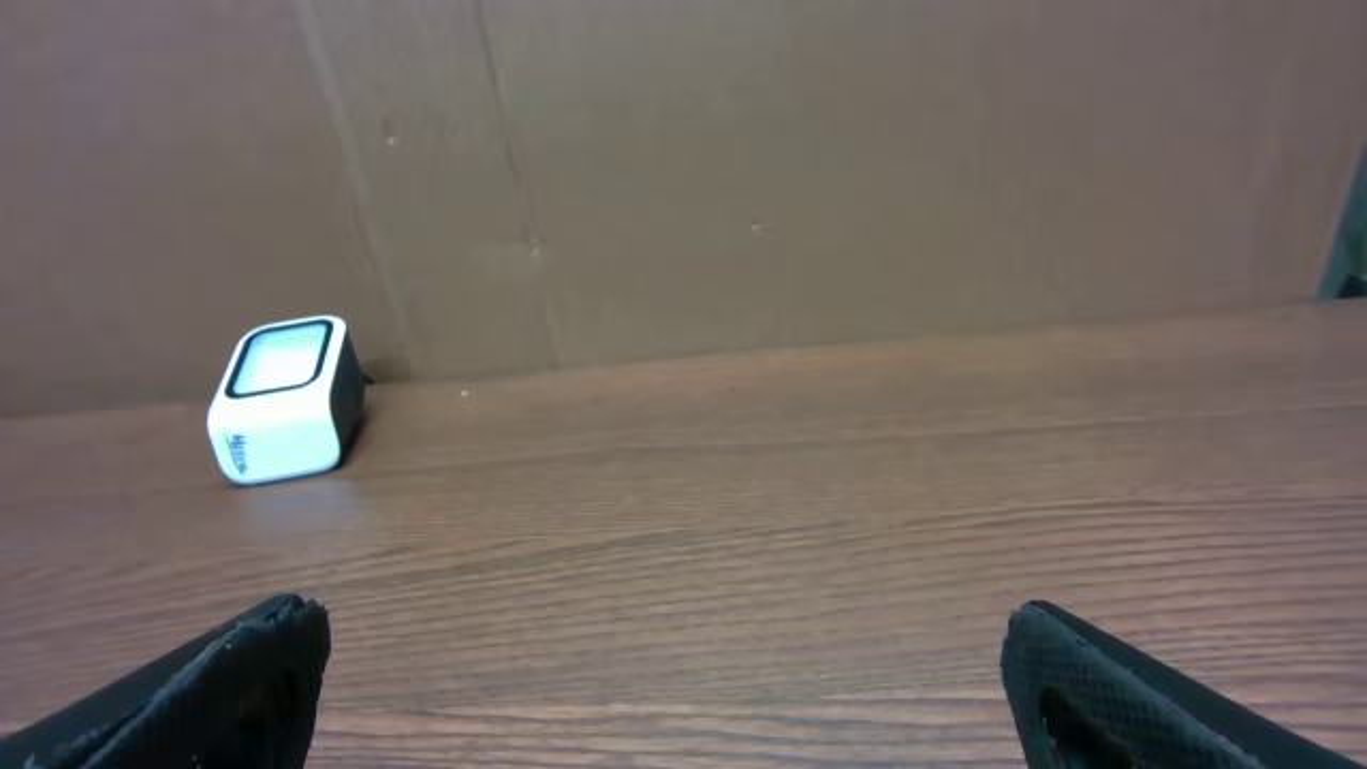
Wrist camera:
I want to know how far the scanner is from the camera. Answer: 515 mm.
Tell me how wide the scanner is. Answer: 123 mm.
